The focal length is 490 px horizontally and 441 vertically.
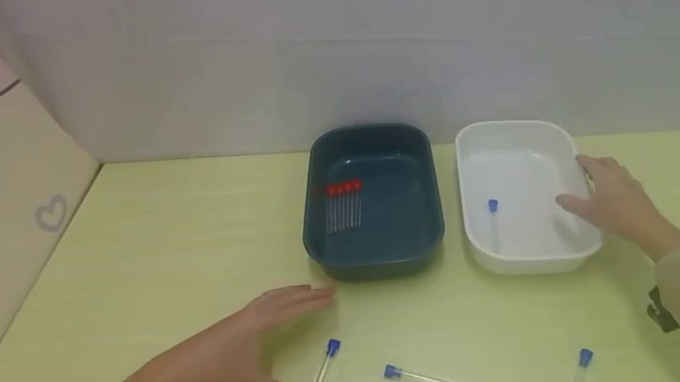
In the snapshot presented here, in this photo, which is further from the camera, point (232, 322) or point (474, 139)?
point (474, 139)

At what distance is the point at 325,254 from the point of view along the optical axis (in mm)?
638

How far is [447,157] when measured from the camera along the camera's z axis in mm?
637

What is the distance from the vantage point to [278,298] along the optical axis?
1.765 feet

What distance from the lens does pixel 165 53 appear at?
25.53 inches

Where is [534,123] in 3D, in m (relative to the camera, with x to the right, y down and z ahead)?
(0.269, -0.100, 0.650)

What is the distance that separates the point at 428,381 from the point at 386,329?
7.4 cm

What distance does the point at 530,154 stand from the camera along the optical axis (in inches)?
25.58

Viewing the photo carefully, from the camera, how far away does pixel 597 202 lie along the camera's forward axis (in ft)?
1.700

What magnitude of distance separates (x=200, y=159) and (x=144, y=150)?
0.078m

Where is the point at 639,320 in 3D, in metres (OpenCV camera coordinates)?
(0.324, 0.158, 0.521)

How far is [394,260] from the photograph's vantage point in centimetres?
61.9

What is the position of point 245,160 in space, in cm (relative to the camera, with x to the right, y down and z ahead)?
(-13.7, -5.3, 76.4)

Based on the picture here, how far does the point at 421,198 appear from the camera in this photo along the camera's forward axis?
66.5 centimetres

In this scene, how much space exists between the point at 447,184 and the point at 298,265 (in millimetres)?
210

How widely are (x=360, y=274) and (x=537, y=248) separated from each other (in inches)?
8.56

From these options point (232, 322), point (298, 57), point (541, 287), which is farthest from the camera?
point (298, 57)

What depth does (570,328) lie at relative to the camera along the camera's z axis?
532 mm

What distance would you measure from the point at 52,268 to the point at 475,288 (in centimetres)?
51.6

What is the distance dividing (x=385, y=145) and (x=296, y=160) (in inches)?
5.48

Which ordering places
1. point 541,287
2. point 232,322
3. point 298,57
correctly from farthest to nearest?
point 298,57 > point 541,287 > point 232,322

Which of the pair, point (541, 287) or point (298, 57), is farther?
point (298, 57)
